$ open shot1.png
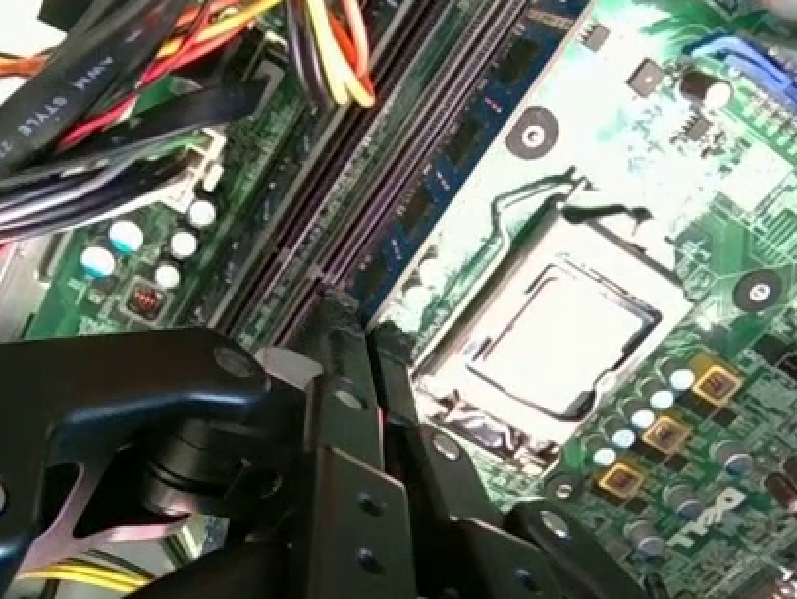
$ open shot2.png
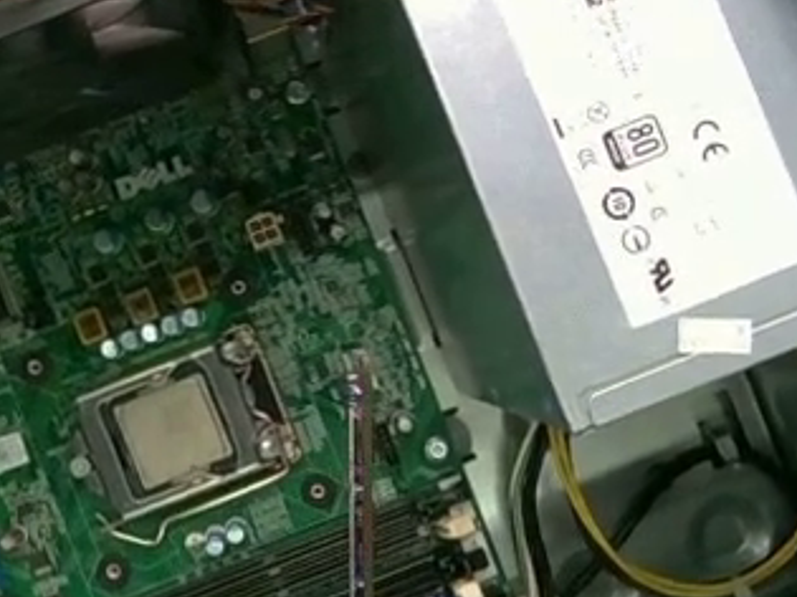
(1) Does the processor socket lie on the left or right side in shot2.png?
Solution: left
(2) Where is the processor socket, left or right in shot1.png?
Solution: right
